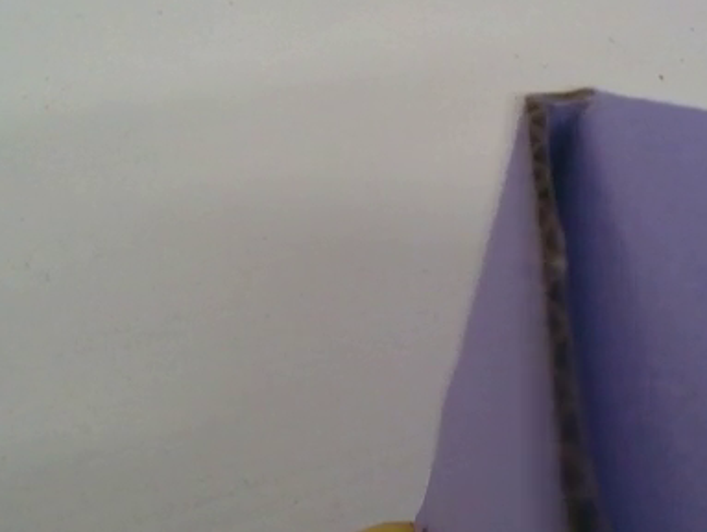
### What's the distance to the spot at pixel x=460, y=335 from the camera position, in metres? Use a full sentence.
Looking through the camera, the spot at pixel x=460, y=335 is about 0.156 metres away.

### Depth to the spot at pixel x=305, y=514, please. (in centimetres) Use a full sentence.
From the viewpoint of this photo, the spot at pixel x=305, y=514 is 13.3 centimetres away.

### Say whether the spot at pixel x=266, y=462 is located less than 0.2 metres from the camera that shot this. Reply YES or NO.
YES.

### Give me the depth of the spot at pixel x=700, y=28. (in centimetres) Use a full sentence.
The distance between the lens and the spot at pixel x=700, y=28 is 22.8 centimetres.

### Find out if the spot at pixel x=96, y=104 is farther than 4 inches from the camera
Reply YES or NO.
YES.

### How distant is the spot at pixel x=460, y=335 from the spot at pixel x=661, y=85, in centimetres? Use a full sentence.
The distance from the spot at pixel x=661, y=85 to the spot at pixel x=460, y=335 is 11.1 centimetres.

